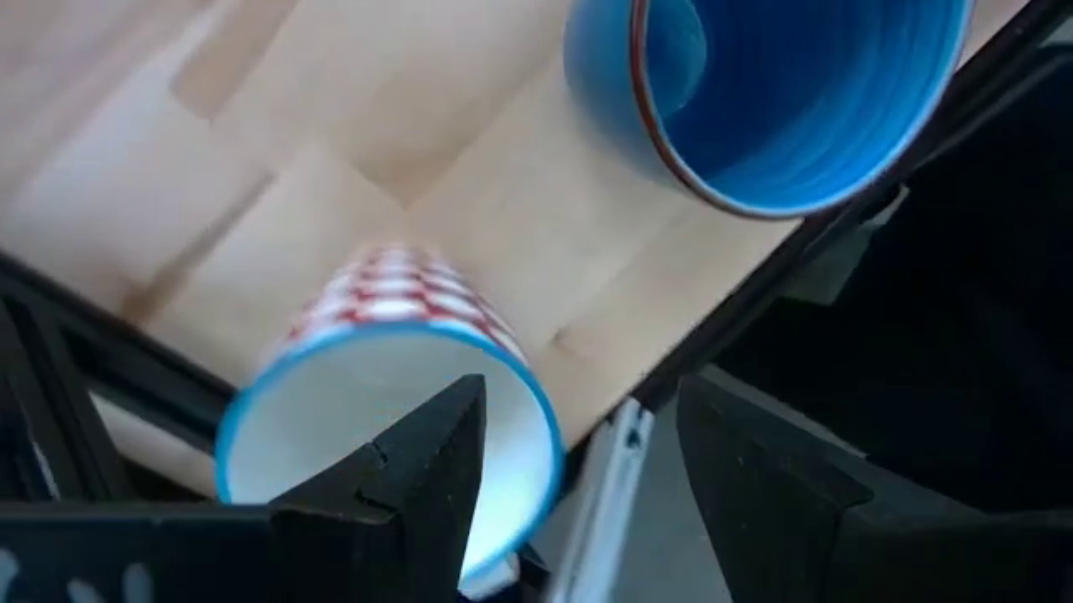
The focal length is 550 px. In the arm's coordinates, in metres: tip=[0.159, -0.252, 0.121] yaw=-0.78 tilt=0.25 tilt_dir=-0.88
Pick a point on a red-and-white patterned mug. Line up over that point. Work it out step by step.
Red-and-white patterned mug: pixel (396, 332)
Where the gripper would land: (486, 241)
Error right in the picture ≈ -0.037 m
Error up in the picture ≈ 0.007 m, ignoring height (the point only appears below the landing spot because of the viewpoint)
Picture right, in the arm's axes = (cos(yaw), sin(yaw)) = (cos(-0.78), sin(-0.78)) = (0.711, -0.703)
Picture up, in the arm's axes = (-sin(yaw), cos(yaw)) = (0.703, 0.711)
Move = error right * picture right + error up * picture up = -0.037 * (0.711, -0.703) + 0.007 * (0.703, 0.711) = (-0.021, 0.031) m
Goal = tip + move = (0.159, -0.252) + (-0.021, 0.031) = (0.138, -0.221) m
Length of the move = sqrt((-0.021)^2 + 0.031^2) = 0.037 m
Lined up to begin with (within 0.02 m)? 0.037 >= 0.02, so no
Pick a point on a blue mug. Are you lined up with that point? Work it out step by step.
Blue mug: pixel (773, 61)
Where the gripper would land: (486, 241)
Error right in the picture ≈ 0.094 m
Error up in the picture ≈ 0.068 m
Picture right, in the arm's axes = (cos(yaw), sin(yaw)) = (cos(-0.78), sin(-0.78)) = (0.711, -0.703)
Picture up, in the arm's axes = (-sin(yaw), cos(yaw)) = (0.703, 0.711)
Move = error right * picture right + error up * picture up = 0.094 * (0.711, -0.703) + 0.068 * (0.703, 0.711) = (0.115, -0.018) m
Goal = tip + move = (0.159, -0.252) + (0.115, -0.018) = (0.274, -0.270) m
Length of the move = sqrt(0.115^2 + (-0.018)^2) = 0.116 m
Lined up (within 0.02 m)? 0.116 >= 0.02, so no
